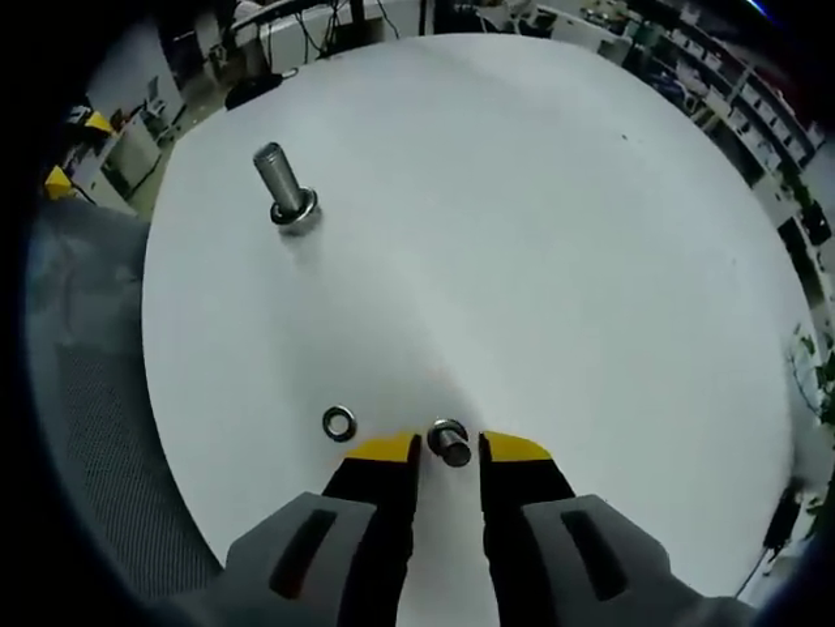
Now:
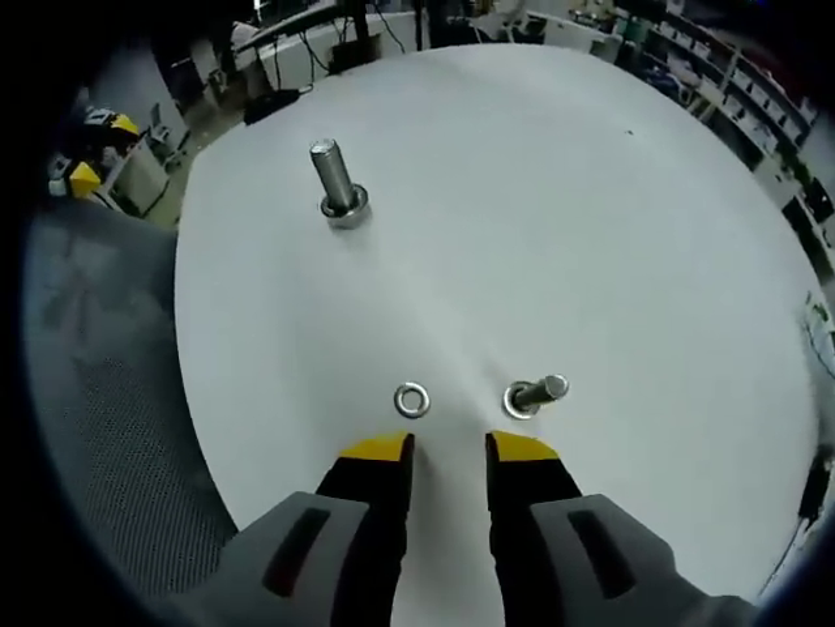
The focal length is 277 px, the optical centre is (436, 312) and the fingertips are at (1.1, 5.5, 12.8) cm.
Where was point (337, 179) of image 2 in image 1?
[283, 185]
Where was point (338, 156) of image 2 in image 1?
[284, 162]
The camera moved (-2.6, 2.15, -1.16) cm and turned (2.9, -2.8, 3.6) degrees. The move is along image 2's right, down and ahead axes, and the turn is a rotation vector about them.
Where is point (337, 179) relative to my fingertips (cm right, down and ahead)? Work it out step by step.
Same point in image 1: (283, 185)
Lens distortion: too large to triangulate
Depth: about 15.4 cm
Right of the camera: about -6.4 cm
Down from the camera: about -8.5 cm
Offset = (right, down, depth) - fingertips = (-6.4, -8.5, 15.4) - (1.1, 5.5, 12.8) = (-7.5, -14.0, 2.6) cm
Is that point where the fingertips would close? no
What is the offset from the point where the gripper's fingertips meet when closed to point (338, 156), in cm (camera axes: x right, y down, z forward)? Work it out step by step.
Same point in image 1: (284, 162)
Lens distortion: too large to triangulate
Depth: about 14.1 cm
Right of the camera: about -6.0 cm
Down from the camera: about -9.5 cm
Offset = (right, down, depth) - fingertips = (-6.0, -9.5, 14.1) - (1.1, 5.5, 12.8) = (-7.1, -15.0, 1.3) cm
Is that point where the fingertips would close? no
